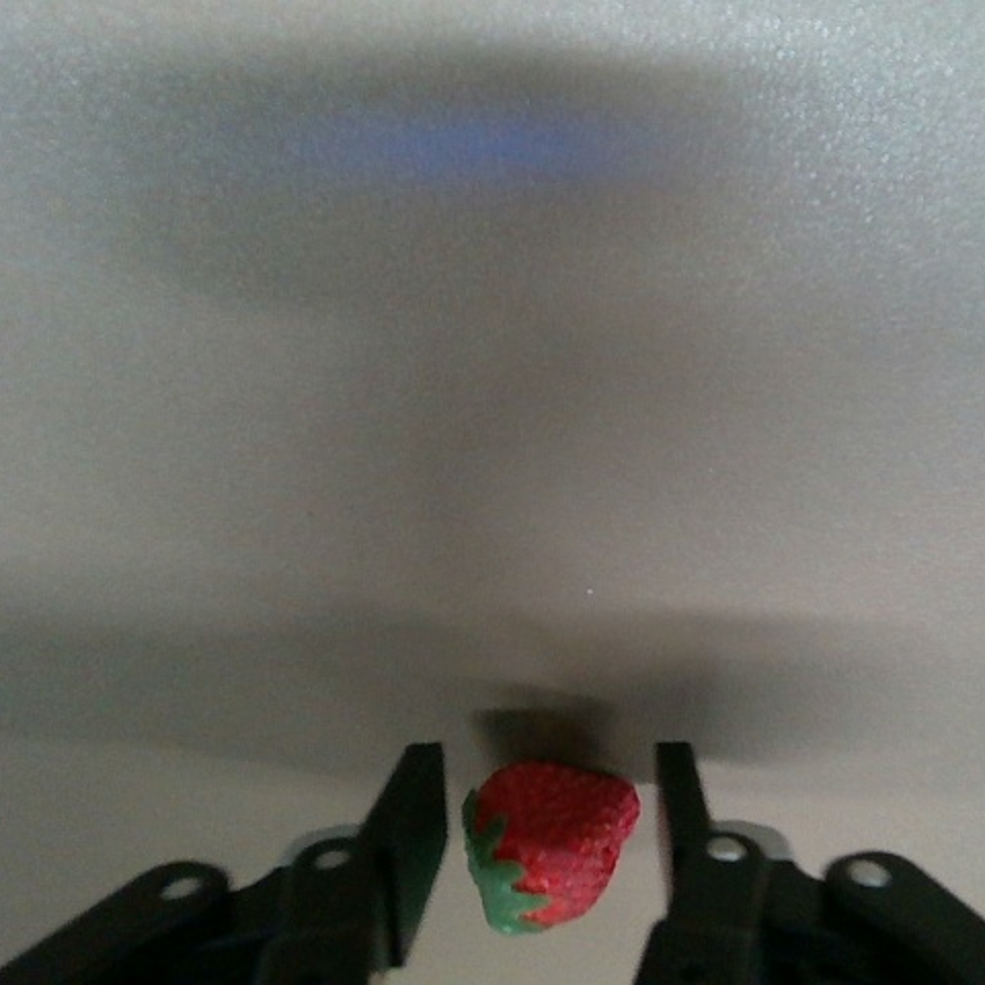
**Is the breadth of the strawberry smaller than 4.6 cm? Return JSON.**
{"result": true}

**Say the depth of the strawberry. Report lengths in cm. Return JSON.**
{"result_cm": 14.4}

